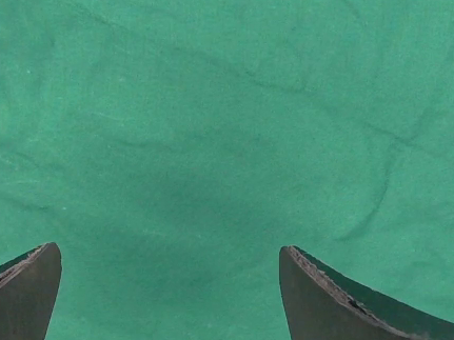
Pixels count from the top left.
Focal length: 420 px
The approach-axis offset between the TCP and the green cloth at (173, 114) is 13.8 cm.
